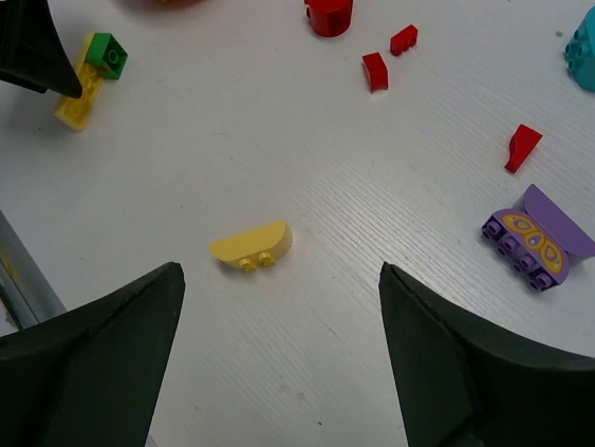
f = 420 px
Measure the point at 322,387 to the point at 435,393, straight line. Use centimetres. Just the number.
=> 23.0
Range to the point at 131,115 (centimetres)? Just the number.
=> 41.5
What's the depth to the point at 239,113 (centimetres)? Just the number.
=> 39.3
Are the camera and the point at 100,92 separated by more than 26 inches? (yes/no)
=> no
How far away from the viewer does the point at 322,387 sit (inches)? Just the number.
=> 12.0
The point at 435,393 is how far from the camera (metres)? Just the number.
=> 0.091
